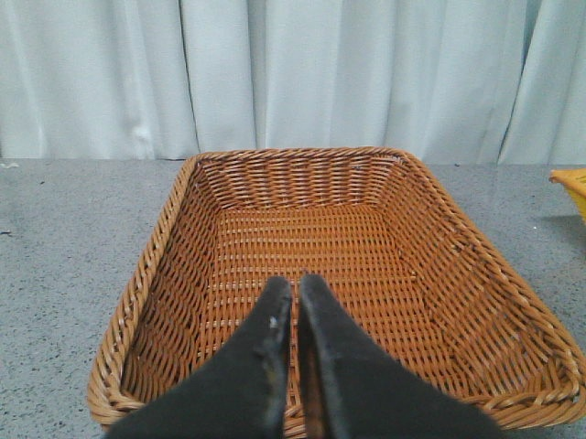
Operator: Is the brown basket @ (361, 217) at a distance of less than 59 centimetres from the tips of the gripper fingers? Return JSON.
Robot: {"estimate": true}
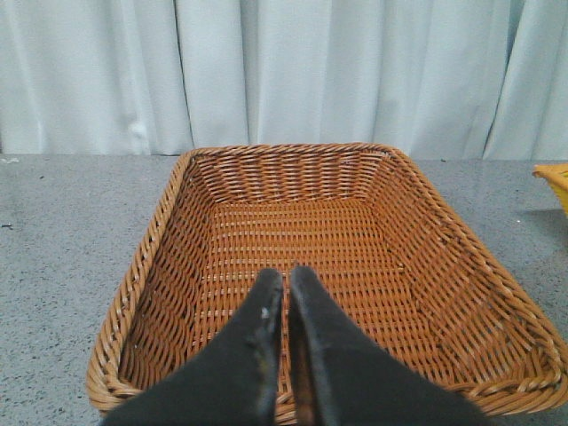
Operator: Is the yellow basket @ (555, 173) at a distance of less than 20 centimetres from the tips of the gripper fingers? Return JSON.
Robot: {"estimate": false}
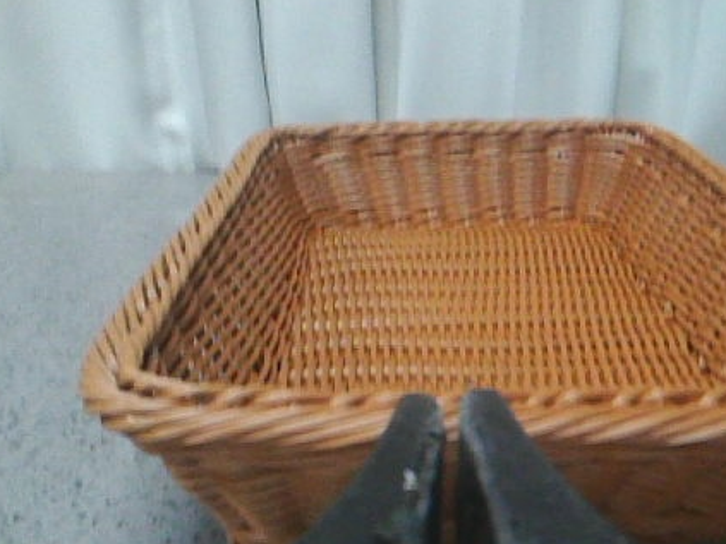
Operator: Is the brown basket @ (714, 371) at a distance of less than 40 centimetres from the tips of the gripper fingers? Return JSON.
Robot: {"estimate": true}
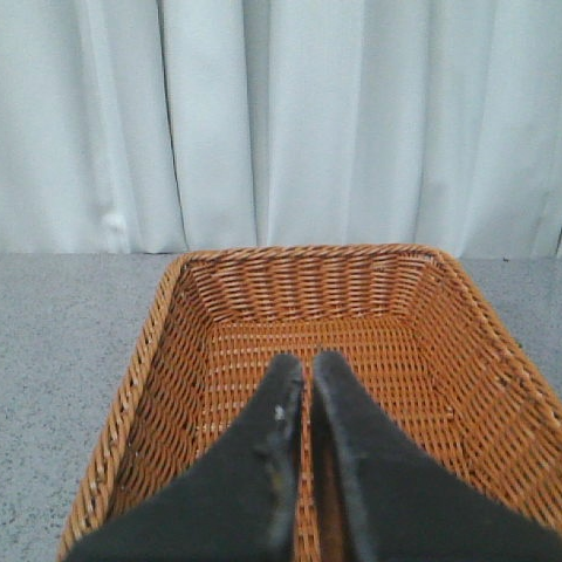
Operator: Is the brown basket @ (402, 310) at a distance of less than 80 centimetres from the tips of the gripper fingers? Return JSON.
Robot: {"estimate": true}
